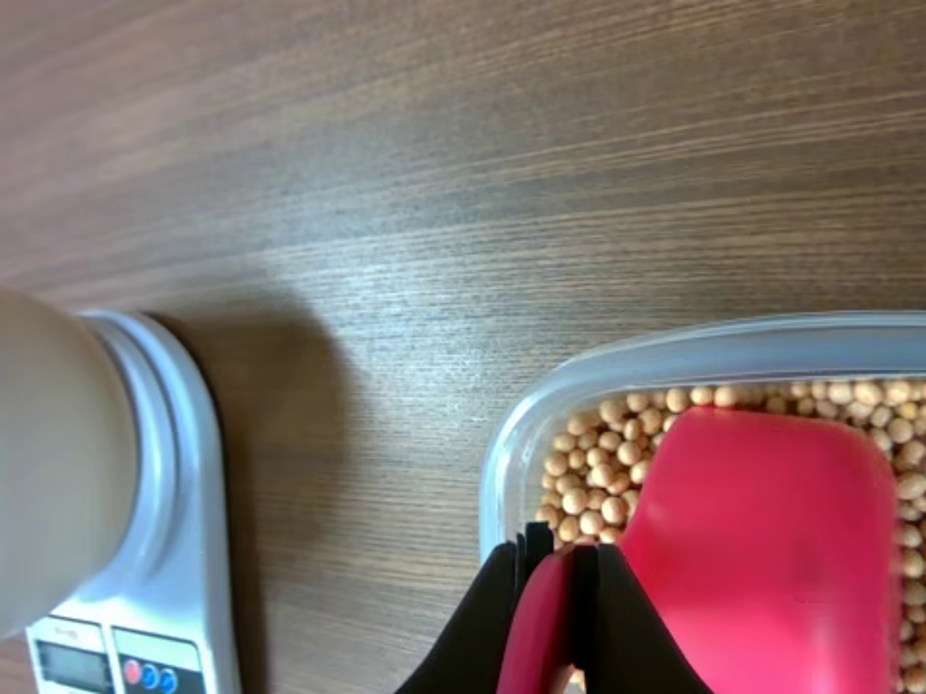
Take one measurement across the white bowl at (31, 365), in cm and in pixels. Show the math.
Actual span ≈ 12.5 cm
Edges: (43, 305), (43, 615)
Apparent span = 615 − 305 = 310 px
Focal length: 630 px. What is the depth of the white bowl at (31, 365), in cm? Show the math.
Distance = focal length × actual span / apparent span = 630 × 12.5 / 310 = 25.4 cm
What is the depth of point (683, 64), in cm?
21.8
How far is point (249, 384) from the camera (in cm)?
30.5
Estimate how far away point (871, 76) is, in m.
0.19
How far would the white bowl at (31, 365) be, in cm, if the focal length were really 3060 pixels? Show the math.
Distance = focal length × actual span / apparent span = 3060 × 12.5 / 310 = 123.4 cm
